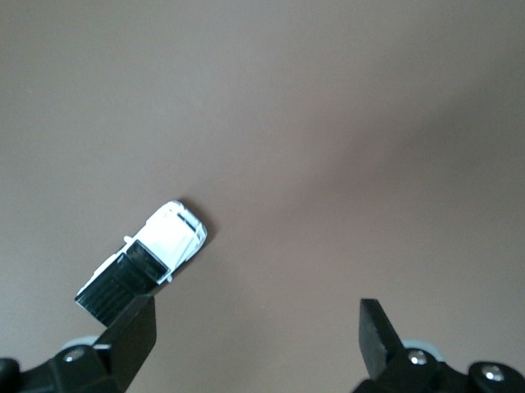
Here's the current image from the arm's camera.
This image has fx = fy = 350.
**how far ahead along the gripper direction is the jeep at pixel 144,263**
136 millimeters.

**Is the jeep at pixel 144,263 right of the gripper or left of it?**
Left.

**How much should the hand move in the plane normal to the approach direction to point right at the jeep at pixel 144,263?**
108 millimeters to the left and 30 millimeters down.

